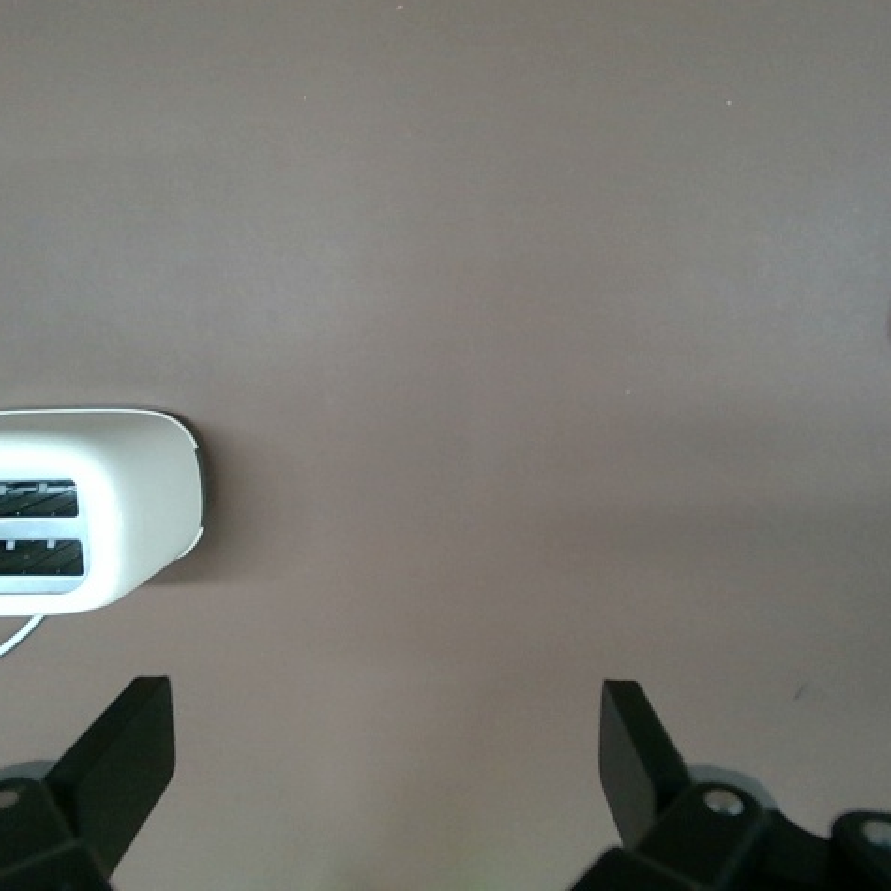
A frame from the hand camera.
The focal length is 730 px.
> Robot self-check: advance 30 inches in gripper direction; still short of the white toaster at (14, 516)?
No.
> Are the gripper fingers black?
Yes, the gripper fingers are black.
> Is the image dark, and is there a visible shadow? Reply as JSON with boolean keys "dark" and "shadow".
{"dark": false, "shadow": true}
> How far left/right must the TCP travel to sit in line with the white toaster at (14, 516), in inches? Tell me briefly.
11.3 inches left, roughly.
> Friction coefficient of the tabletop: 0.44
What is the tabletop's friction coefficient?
It is 0.44.
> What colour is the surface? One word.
Brown
